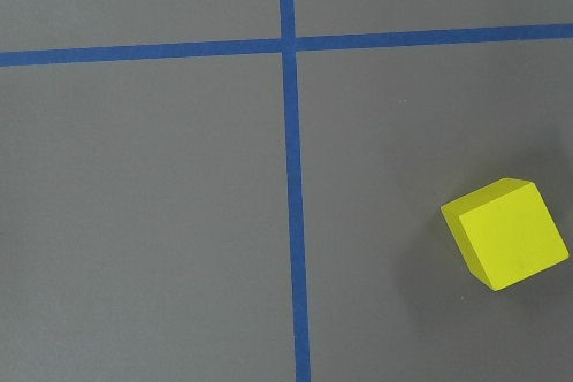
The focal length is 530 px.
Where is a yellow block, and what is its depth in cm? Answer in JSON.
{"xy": [503, 228], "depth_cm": 31.2}
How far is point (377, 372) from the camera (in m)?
0.361
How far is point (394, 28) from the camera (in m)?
0.371
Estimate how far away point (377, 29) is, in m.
0.371
